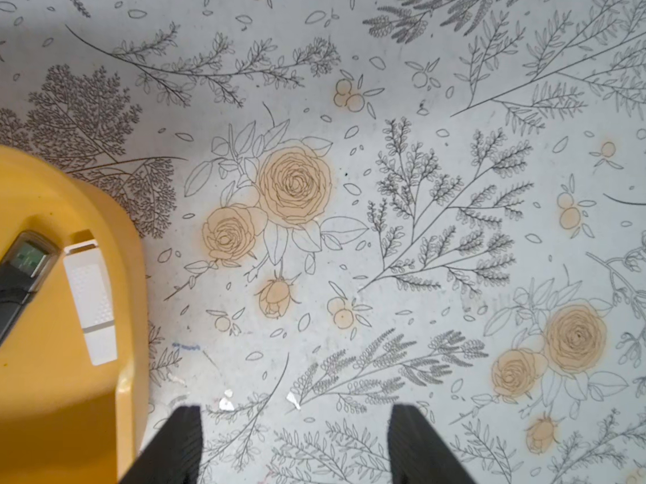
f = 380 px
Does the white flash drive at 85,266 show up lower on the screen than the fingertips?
no

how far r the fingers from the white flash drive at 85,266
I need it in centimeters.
13.4 cm

